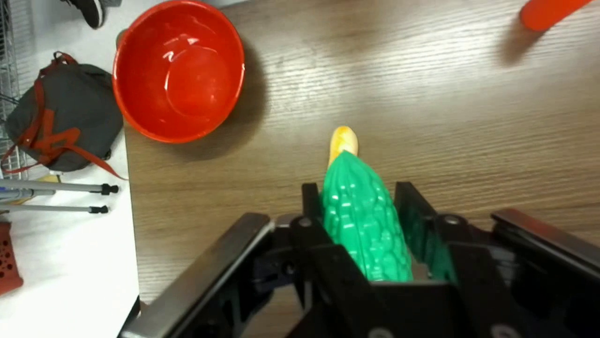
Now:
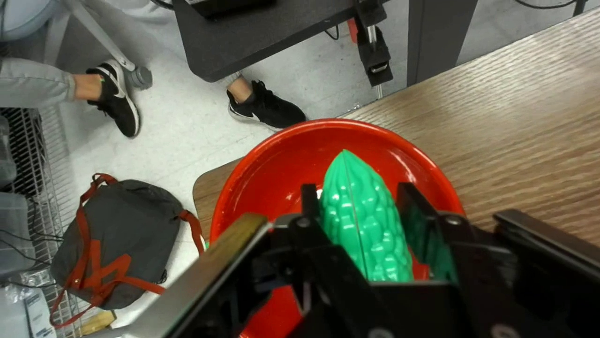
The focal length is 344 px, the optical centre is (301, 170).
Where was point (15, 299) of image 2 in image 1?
out of view
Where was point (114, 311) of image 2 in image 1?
[60, 176]
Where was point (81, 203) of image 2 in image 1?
[40, 75]
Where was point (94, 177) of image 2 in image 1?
[56, 55]
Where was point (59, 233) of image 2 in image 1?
[16, 97]
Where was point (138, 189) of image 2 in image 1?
[96, 74]
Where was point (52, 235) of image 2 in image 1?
[8, 97]
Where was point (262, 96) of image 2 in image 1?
hidden
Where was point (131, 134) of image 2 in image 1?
[95, 25]
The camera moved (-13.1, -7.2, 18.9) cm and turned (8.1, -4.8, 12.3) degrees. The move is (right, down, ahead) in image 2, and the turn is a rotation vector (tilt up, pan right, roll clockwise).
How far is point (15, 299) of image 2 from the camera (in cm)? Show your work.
Same point in image 1: out of view, so can't triangulate
Estimated depth ≈ 101.2 cm
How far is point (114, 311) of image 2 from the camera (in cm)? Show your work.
Same point in image 1: (60, 176)
Lens distortion: small
Without the rotation = (60, 176) rotated by (-8.1, 4.8, -12.3) degrees = (107, 270)
Disparity in y = 270 - 311 = -41 px
Pixels from centre = 270 - 170 = 100 px
Depth = (focal length × move down - pixels from centre × move ahead) / disparity = (344 × (-7.2) - 100 × 18.9) / (-41) = (-2476.8 - 1890) / (-41) = -4366.8 / (-41) = 106.5 cm
